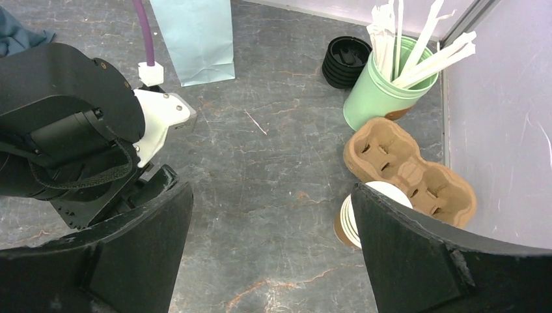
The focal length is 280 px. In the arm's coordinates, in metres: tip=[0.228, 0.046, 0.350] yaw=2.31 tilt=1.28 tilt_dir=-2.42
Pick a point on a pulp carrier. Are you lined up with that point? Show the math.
Pulp carrier: pixel (406, 163)
Spot straight below the gripper: (262, 245)
Gap right in the picture ≈ 0.229 m
Gap up in the picture ≈ 0.120 m
Picture right, in the arm's axes = (cos(yaw), sin(yaw)) = (cos(2.31), sin(2.31)) = (-0.674, 0.739)
Picture up, in the arm's axes = (-sin(yaw), cos(yaw)) = (-0.739, -0.674)
Move = gap right * picture right + gap up * picture up = 0.229 * (-0.674, 0.739) + 0.120 * (-0.739, -0.674) = (-0.243, 0.088) m
Goal = tip + move = (0.228, 0.046) + (-0.243, 0.088) = (-0.015, 0.134) m
Length of the move = sqrt((-0.243)^2 + 0.088^2) = 0.258 m
Lined up (within 0.02 m)? 0.258 >= 0.02, so no
